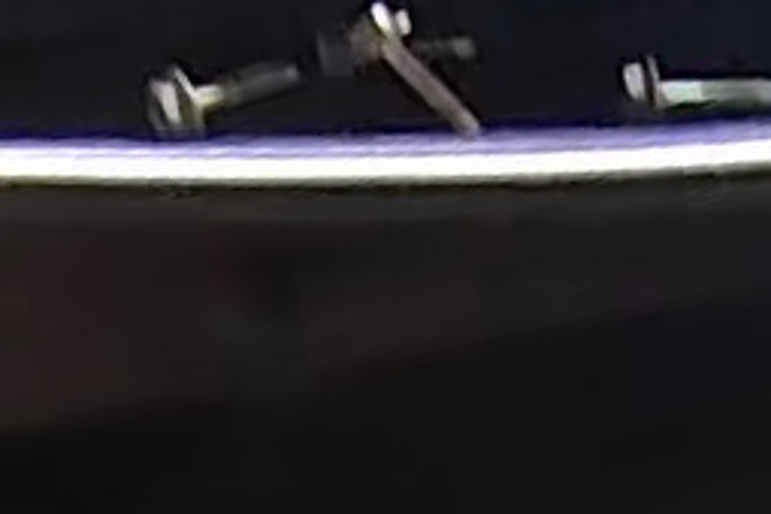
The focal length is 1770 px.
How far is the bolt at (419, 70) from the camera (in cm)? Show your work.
Opposite edges: (366, 16), (482, 124)
Actual span ≈ 2.9 cm
Span in pixels = √((482 − 366)² + (124 − 16)²) = 158 px
Depth = focal length × actual span / span in pixels = 1770 × 2.9 / 158 = 32.5 cm
